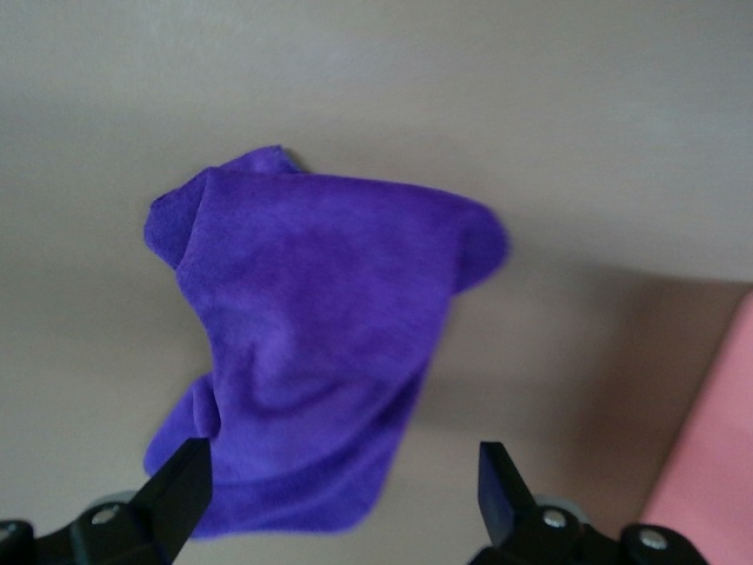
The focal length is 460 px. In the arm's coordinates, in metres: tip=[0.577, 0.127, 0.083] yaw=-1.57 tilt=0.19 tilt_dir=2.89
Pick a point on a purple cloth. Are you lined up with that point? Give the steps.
Purple cloth: at (320, 279)
Where the gripper would land: (363, 362)
Offset right in the image ≈ -0.019 m
Offset up in the image ≈ 0.044 m
Image right, in the arm's axes = (cos(yaw), sin(yaw)) = (cos(-1.57), sin(-1.57)) = (0.001, -1.000)
Image up, in the arm's axes = (-sin(yaw), cos(yaw)) = (1.000, 0.001)
Move = offset right × image right + offset up × image up = -0.019 × (0.001, -1.000) + 0.044 × (1.000, 0.001) = (0.044, 0.019) m
New position = tip + move = (0.577, 0.127) + (0.044, 0.019) = (0.621, 0.146) m
Distance to move = √(0.044² + 0.019²) = 0.048 m
Lined up (within 0.02 m)? 0.048 ≥ 0.02, so no
